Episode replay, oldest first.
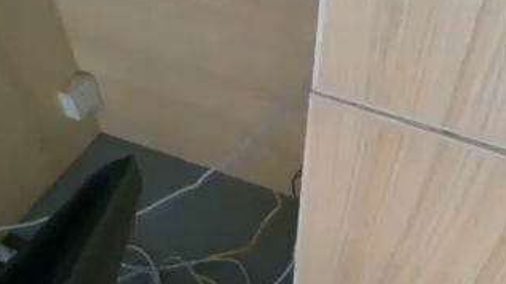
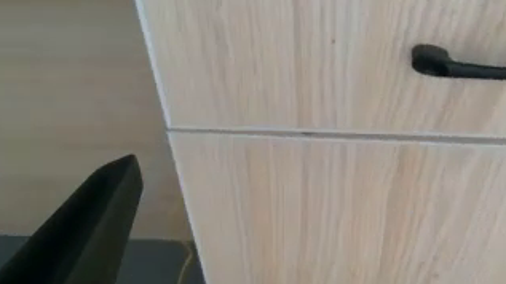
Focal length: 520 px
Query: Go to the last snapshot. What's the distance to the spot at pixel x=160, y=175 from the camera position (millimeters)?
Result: around 1197 mm
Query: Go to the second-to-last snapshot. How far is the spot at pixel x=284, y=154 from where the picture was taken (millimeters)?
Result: around 1261 mm
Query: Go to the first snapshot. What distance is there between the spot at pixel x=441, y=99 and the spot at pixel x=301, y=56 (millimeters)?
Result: around 703 mm
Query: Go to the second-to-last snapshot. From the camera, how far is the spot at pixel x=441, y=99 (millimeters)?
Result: around 335 mm
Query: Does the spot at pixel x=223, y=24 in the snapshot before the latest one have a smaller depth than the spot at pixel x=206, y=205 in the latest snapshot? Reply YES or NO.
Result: NO
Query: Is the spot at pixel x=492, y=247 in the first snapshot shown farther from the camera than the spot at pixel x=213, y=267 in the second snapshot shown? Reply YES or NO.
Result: NO
